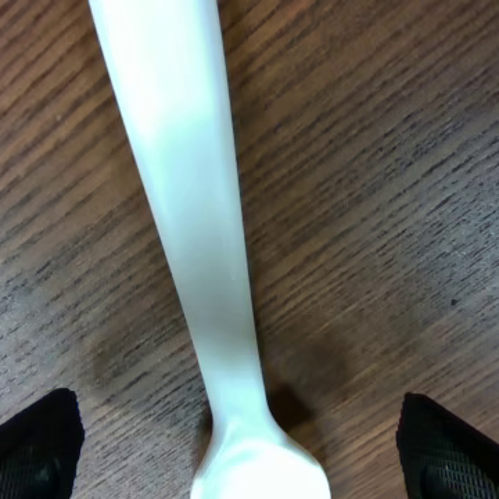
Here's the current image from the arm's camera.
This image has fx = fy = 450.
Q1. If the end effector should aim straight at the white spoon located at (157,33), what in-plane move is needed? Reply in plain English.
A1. The in-plane displacement between the gripper axis and the white spoon located at (157,33) amounts to 1.5 centimetres to the left and 7.3 centimetres up.

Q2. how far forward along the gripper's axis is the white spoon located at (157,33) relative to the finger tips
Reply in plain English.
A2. Counting only the direction the gripper points, the white spoon located at (157,33) is ahead of the jaw tips by 1.7 centimetres.

